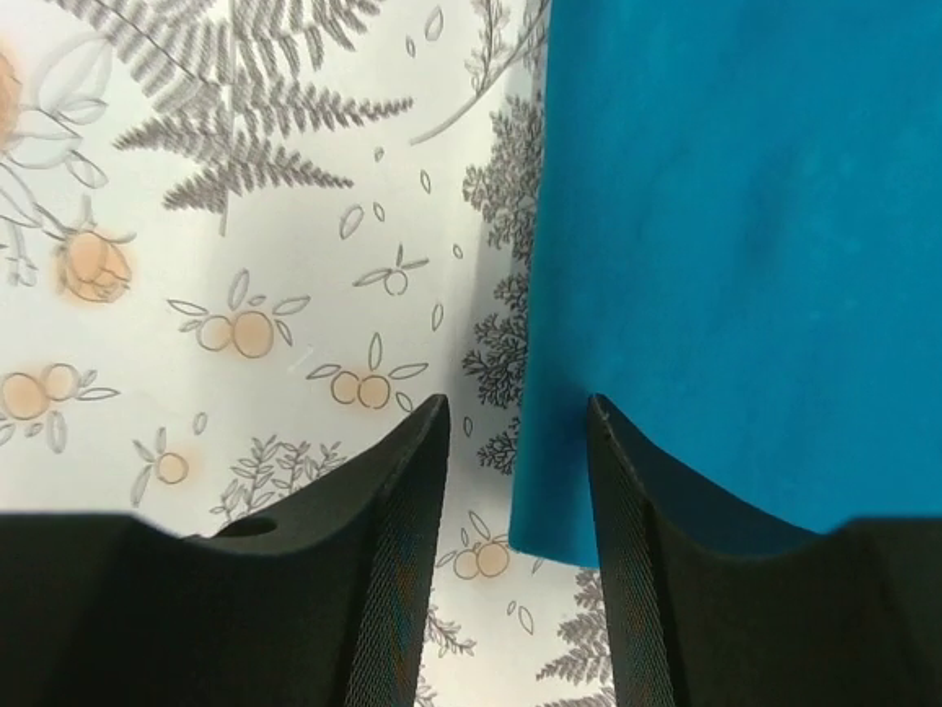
Compute the lateral displacement of the teal-blue cloth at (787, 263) from the center of the fingertips. Give it in meters. No need to be exact. Count left as positive.
-0.07

How far forward must the end effector still travel before its fingertips draw even with the teal-blue cloth (meters)? No need to be exact.
0.04

